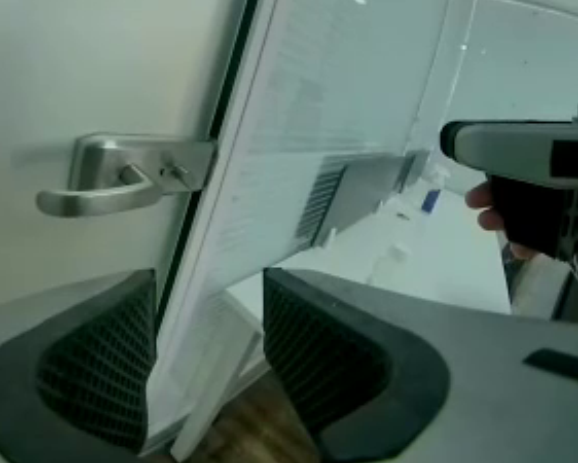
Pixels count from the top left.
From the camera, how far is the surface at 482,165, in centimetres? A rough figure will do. 19
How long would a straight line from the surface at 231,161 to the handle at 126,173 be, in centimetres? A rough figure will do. 16
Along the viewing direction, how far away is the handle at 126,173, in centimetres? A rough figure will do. 29
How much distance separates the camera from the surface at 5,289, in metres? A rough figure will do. 0.27
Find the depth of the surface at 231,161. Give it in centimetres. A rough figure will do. 41
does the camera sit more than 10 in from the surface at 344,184 yep
